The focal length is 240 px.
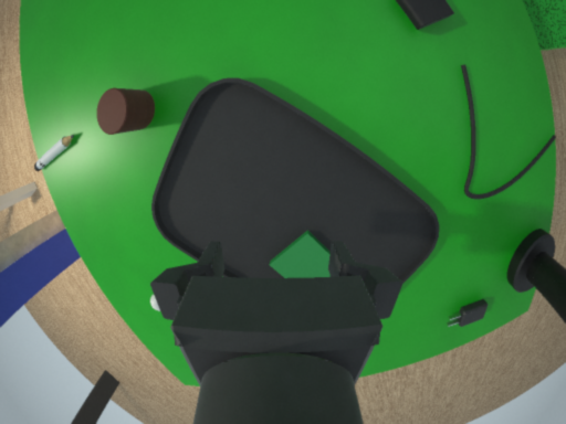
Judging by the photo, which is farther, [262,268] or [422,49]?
[262,268]

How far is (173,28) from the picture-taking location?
0.519 feet

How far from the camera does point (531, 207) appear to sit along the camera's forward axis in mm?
178

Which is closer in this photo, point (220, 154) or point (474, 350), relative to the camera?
point (220, 154)

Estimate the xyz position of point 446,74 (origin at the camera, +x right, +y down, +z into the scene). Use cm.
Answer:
(14.0, -11.9, 15.1)

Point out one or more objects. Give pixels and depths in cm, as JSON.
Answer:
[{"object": "marker", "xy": [53, 152], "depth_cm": 20.2}, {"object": "cylinder", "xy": [125, 110], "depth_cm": 15.1}, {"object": "charger", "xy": [426, 11], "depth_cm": 12.1}, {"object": "tray", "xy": [281, 188], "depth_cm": 20.3}, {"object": "tile", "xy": [303, 258], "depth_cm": 21.8}]

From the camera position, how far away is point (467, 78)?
144mm

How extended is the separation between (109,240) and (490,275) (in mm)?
485

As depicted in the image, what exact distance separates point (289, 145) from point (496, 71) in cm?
22.2

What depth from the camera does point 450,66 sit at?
0.482 ft

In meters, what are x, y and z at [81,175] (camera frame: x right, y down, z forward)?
(-0.250, -0.046, 0.224)

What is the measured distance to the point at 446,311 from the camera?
0.792ft

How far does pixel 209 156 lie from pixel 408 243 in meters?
0.200

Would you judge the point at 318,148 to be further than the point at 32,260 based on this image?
No

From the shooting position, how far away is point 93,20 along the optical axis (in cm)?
15.1

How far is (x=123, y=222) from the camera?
240 millimetres

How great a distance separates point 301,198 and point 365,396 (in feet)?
6.622

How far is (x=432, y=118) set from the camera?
0.168m
